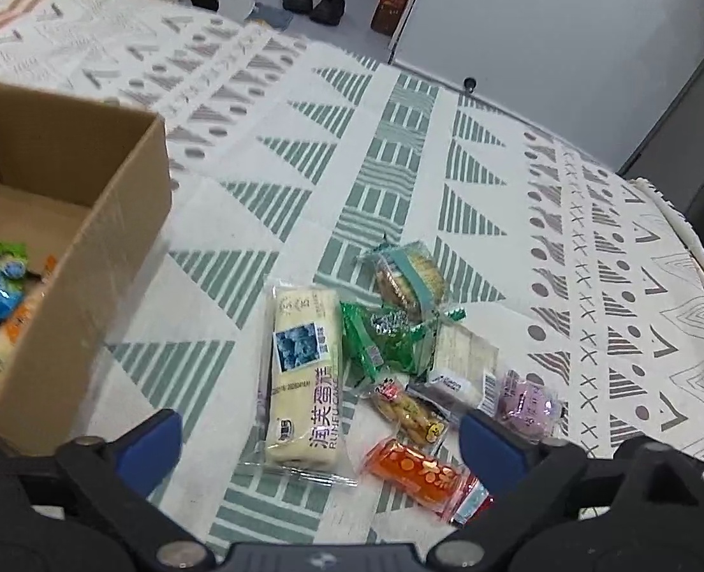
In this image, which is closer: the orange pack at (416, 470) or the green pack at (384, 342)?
orange pack
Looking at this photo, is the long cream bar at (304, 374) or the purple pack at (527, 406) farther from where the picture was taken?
purple pack
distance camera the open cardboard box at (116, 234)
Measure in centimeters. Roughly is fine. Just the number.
22
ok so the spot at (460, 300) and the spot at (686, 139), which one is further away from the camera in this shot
spot at (686, 139)
